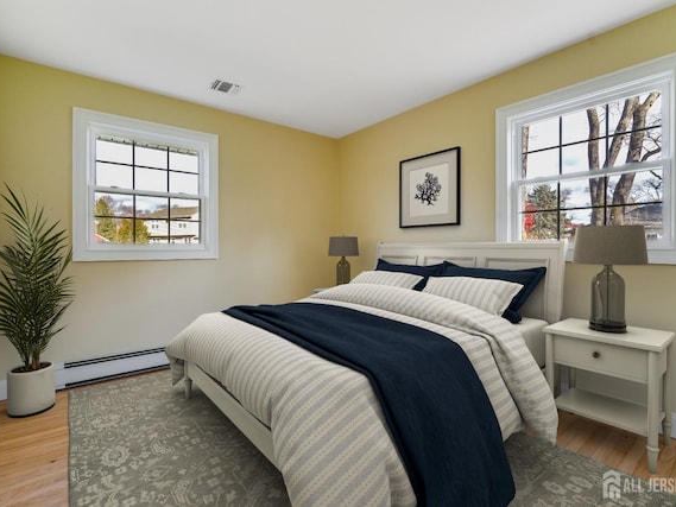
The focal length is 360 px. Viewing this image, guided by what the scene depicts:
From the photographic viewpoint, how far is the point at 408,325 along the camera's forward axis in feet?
6.63

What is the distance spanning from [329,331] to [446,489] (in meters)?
0.91

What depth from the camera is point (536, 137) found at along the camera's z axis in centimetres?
285

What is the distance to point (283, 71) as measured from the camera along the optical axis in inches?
117

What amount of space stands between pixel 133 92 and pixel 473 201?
322cm

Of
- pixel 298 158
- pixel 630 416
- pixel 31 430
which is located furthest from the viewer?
pixel 298 158

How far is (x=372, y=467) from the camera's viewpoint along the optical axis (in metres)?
1.18

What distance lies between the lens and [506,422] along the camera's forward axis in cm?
170

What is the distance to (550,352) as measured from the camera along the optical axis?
7.08 feet

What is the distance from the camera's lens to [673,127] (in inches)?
83.7

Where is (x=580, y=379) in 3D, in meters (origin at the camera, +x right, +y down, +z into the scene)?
(1.71, 0.89, 2.47)

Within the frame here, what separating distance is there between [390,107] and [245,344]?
2.88 meters

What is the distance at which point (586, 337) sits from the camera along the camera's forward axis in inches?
78.2

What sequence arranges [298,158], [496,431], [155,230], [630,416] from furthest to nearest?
[298,158], [155,230], [630,416], [496,431]

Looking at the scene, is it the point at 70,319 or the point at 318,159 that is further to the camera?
the point at 318,159

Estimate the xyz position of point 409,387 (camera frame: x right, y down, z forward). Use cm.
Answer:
(28, 53, 139)

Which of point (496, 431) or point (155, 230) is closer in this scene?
point (496, 431)

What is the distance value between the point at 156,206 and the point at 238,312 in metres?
1.68

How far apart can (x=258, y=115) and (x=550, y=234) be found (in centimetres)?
311

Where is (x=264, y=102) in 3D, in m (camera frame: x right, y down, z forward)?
(-0.73, -1.50, 3.59)

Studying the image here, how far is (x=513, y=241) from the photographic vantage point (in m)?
2.94

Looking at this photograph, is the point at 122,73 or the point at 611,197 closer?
the point at 611,197

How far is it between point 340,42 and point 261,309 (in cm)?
196
